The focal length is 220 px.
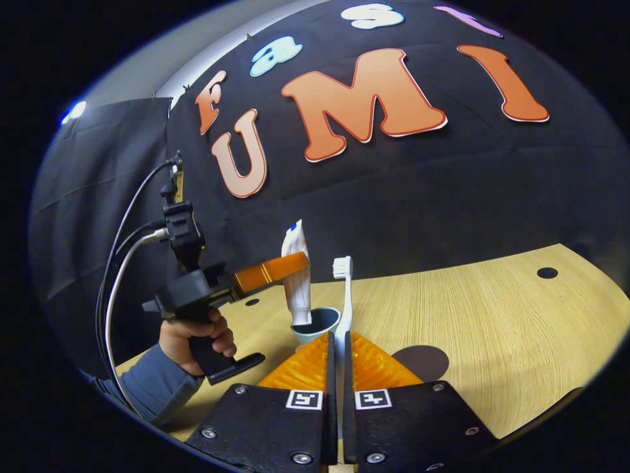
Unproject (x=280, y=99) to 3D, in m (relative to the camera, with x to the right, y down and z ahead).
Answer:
(-0.116, -0.489, 0.545)

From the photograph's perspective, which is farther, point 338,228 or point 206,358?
point 338,228

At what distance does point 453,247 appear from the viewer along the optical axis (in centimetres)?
49.4

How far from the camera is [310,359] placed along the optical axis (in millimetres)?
100

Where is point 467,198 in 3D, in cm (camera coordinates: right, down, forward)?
(37.5, -12.0, 43.5)

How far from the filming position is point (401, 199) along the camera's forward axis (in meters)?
0.517

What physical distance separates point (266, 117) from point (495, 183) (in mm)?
696

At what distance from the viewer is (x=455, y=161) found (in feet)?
1.360

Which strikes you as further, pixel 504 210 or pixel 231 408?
pixel 504 210

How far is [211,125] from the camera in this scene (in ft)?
2.319

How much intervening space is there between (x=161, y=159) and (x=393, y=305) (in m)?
1.124

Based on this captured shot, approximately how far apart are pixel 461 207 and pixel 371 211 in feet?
0.796

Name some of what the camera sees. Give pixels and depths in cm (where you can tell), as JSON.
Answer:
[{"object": "wooden desktop", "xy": [504, 328], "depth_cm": 20.5}, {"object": "pale blue cup", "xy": [315, 323]}, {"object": "white toothbrush", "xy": [346, 316]}, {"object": "dark round coaster", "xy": [420, 361]}, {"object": "tube", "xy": [297, 279]}]

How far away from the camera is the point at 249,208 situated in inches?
30.09

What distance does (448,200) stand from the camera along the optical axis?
18.15 inches

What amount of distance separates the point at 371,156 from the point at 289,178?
10.23 inches

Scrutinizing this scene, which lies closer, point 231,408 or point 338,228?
point 231,408

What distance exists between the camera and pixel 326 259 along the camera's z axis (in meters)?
0.696
